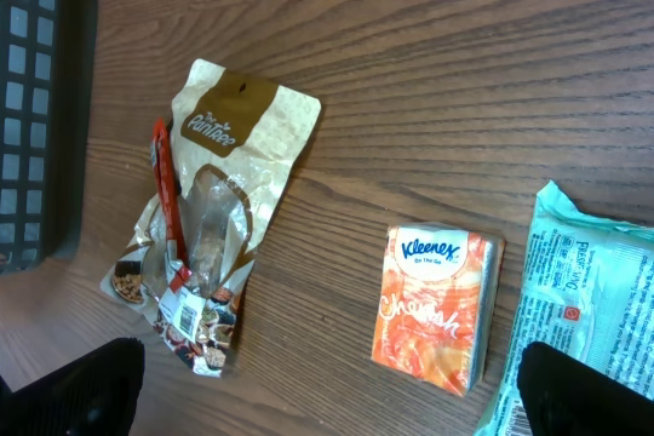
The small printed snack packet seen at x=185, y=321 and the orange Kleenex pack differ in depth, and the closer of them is the orange Kleenex pack.
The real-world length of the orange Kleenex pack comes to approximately 7.4 cm.
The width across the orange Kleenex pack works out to 5.1 cm.
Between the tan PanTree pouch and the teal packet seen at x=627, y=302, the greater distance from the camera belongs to the tan PanTree pouch.
